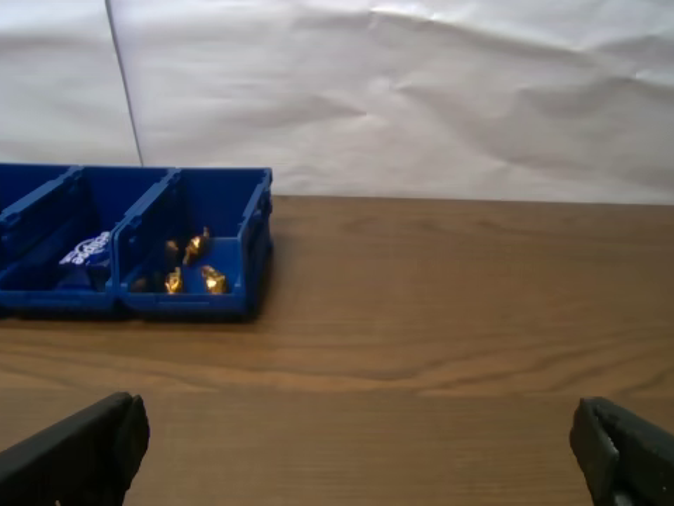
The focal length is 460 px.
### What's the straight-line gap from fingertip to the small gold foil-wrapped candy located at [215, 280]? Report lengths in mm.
340 mm

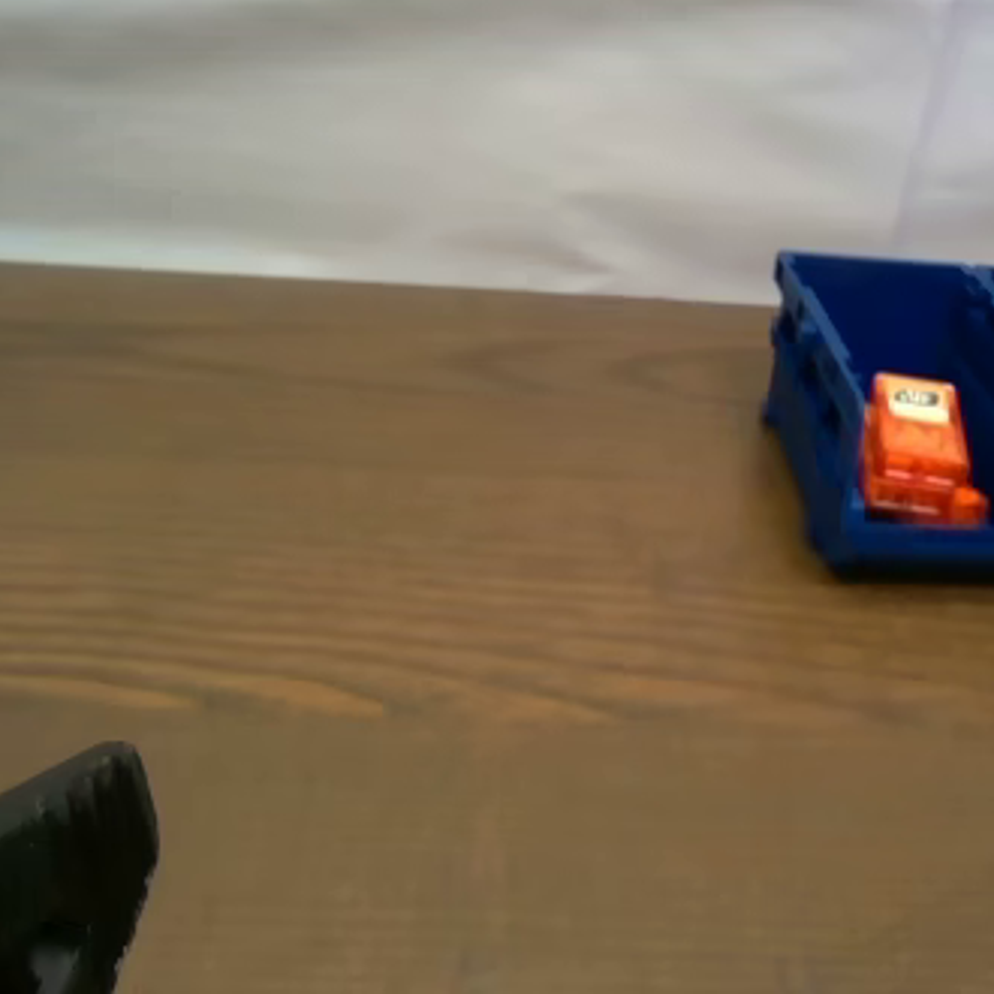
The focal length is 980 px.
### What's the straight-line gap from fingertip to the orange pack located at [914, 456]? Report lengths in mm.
334 mm

